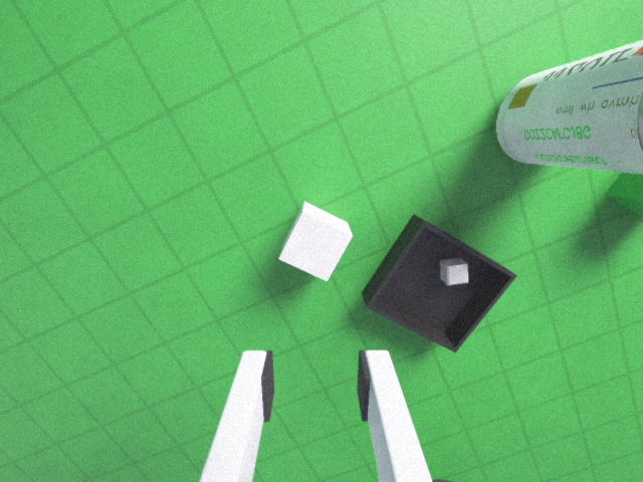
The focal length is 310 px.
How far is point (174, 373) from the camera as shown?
12.29 inches

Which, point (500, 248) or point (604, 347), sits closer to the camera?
point (500, 248)

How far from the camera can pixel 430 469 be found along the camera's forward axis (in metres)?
0.357

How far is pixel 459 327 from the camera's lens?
0.284 metres

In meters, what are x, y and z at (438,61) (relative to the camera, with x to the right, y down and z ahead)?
(0.087, -0.134, 0.234)

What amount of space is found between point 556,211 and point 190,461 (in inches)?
17.57

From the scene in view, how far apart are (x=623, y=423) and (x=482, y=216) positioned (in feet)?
0.983

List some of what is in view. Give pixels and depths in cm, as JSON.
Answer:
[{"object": "tray", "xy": [426, 289], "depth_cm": 28.6}, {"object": "block", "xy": [454, 271], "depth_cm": 26.2}, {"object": "can", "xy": [579, 113], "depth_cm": 16.6}, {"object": "cube", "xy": [315, 241], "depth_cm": 23.1}]

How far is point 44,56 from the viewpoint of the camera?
9.00 inches

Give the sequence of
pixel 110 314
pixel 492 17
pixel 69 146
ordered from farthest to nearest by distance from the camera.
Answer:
pixel 110 314 > pixel 69 146 > pixel 492 17

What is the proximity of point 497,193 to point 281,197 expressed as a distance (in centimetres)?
18.2

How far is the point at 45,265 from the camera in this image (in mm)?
276

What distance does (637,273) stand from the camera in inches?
11.36

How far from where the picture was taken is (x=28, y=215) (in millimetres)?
263

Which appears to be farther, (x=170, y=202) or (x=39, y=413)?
(x=39, y=413)

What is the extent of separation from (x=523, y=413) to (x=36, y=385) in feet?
1.651

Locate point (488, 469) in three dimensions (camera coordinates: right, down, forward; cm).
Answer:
(19.1, 26.2, 35.9)

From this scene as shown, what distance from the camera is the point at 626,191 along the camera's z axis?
250 mm
